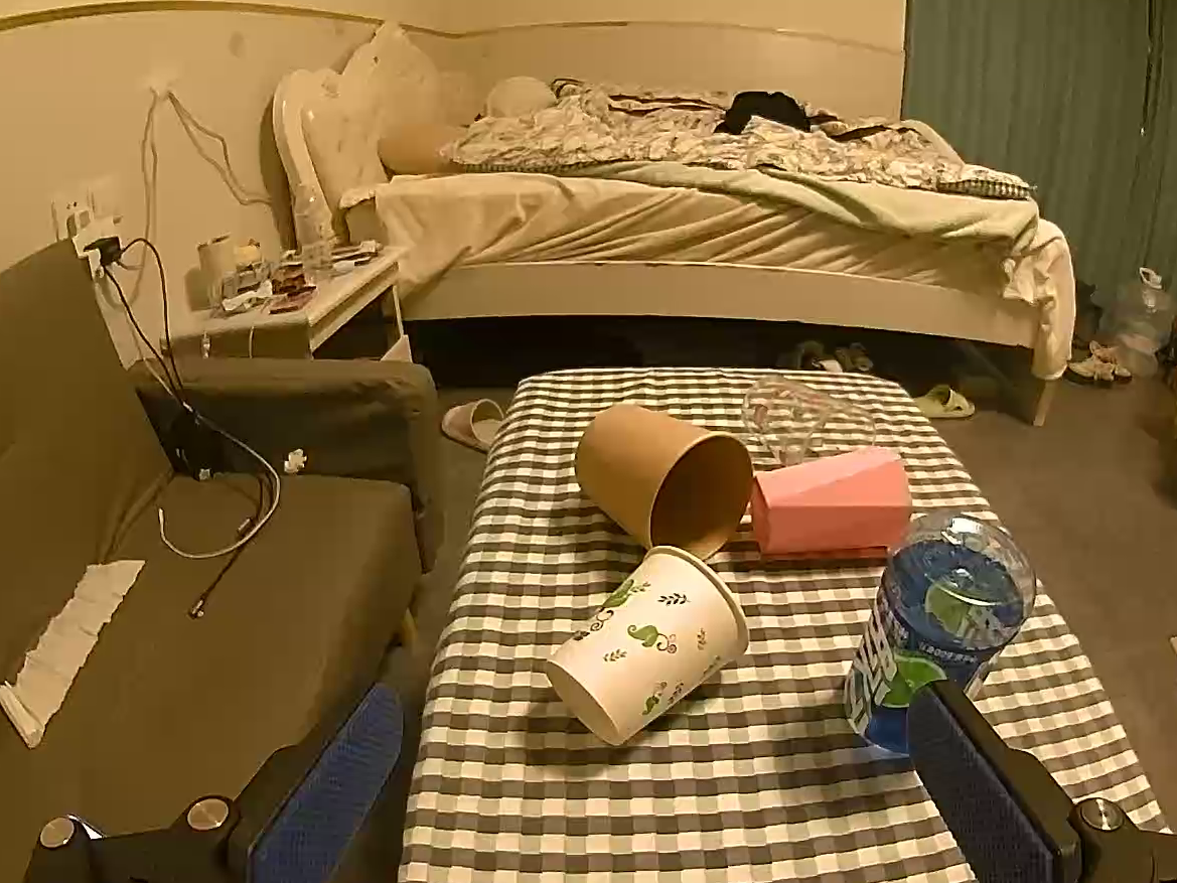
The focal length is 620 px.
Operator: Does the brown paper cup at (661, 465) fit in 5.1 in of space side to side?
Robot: Yes.
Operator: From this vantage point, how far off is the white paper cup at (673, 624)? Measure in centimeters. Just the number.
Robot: 27.4
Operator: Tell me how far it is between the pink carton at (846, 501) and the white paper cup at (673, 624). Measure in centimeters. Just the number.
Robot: 15.3
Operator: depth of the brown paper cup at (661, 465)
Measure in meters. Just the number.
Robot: 0.341
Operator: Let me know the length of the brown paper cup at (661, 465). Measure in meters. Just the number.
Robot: 0.113
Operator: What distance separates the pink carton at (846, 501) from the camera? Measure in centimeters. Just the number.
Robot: 36.7
